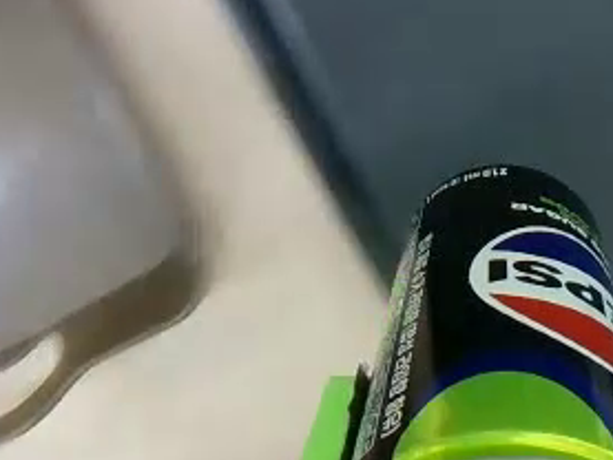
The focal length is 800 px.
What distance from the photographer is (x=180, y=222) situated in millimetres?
331

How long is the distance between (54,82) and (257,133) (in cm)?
9.0

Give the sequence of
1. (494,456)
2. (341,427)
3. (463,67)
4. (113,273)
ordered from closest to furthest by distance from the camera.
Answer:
(494,456) < (341,427) < (463,67) < (113,273)

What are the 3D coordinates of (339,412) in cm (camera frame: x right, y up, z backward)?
(0.5, -3.0, -12.9)

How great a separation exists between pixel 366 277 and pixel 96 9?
153 millimetres

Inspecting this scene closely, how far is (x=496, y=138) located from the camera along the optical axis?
0.290 meters

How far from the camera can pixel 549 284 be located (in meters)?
0.133

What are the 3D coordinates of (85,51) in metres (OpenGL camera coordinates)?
(-0.091, 0.070, -0.311)

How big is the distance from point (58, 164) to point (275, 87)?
0.340 ft

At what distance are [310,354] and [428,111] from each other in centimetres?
11.9

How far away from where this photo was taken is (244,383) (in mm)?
356

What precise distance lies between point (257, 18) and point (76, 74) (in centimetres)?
8.1

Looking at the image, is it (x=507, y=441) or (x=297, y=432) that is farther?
(x=297, y=432)

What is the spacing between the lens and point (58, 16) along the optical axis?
0.308 m

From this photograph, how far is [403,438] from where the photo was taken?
0.106 metres

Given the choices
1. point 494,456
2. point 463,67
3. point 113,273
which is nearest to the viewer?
point 494,456

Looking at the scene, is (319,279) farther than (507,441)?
Yes

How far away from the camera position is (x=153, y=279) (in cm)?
33.9

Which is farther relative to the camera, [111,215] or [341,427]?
[111,215]

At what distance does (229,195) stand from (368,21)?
9.1 cm

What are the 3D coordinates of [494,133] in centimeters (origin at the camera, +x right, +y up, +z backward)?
(6.9, 3.6, -28.9)

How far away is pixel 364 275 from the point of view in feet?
1.060

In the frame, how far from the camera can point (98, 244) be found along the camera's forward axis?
342mm
